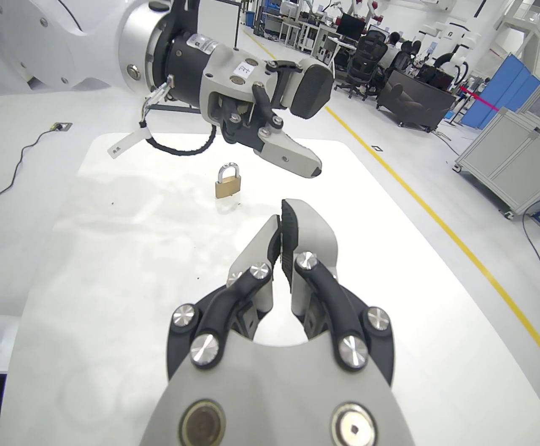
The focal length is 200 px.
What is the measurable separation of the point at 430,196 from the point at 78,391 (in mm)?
2448

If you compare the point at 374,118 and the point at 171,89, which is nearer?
the point at 171,89

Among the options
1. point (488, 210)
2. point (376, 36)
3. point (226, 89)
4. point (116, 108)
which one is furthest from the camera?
point (376, 36)

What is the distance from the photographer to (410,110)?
301.9 centimetres

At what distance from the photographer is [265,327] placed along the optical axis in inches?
8.92

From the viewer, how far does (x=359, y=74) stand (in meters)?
3.385

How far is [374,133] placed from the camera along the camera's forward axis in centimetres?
269.6

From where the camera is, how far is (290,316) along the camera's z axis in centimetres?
24.0

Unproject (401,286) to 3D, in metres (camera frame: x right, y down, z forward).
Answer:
(0.197, 0.114, 0.303)

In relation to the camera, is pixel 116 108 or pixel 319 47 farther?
pixel 319 47

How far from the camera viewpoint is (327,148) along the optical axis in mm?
541

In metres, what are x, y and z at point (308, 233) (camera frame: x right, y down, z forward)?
(0.017, 0.010, 0.101)

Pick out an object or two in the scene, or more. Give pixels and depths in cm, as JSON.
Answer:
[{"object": "glossy white table", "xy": [125, 253], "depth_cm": 24.9}]

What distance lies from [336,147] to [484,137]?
2864 millimetres

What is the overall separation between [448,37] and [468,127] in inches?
119.94

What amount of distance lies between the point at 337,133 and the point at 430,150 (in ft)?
5.004

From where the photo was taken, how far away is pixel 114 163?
348 mm

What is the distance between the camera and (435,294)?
0.307m
